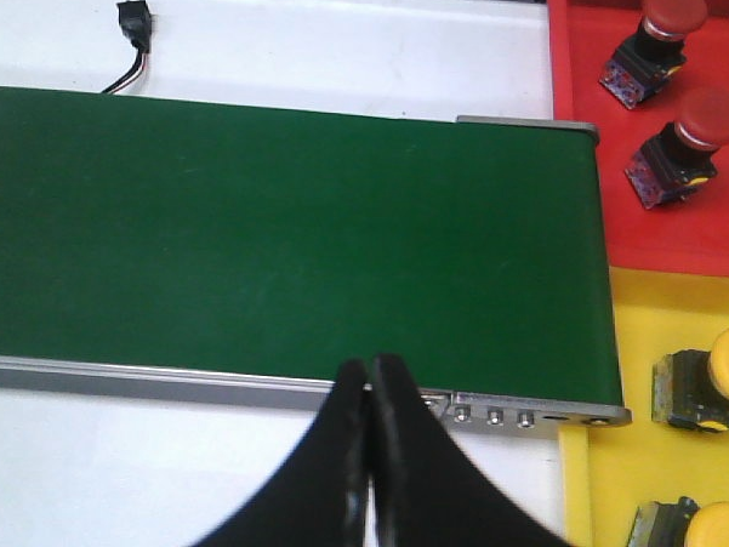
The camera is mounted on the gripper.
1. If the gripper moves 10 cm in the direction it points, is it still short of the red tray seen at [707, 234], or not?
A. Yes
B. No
A. Yes
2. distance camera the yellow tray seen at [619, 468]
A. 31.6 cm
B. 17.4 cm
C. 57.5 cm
A. 31.6 cm
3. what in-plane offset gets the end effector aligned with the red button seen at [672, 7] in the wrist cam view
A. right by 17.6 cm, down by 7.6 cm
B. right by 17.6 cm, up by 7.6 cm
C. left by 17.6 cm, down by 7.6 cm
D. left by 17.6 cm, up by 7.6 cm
B. right by 17.6 cm, up by 7.6 cm
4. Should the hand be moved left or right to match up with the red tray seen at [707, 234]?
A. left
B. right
B. right
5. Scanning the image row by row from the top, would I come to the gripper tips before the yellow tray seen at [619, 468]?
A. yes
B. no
A. yes
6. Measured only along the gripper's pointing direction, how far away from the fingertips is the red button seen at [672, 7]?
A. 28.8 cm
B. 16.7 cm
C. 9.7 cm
A. 28.8 cm
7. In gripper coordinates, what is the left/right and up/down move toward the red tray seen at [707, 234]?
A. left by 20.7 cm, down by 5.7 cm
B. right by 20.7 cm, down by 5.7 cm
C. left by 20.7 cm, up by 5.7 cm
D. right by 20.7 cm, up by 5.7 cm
B. right by 20.7 cm, down by 5.7 cm
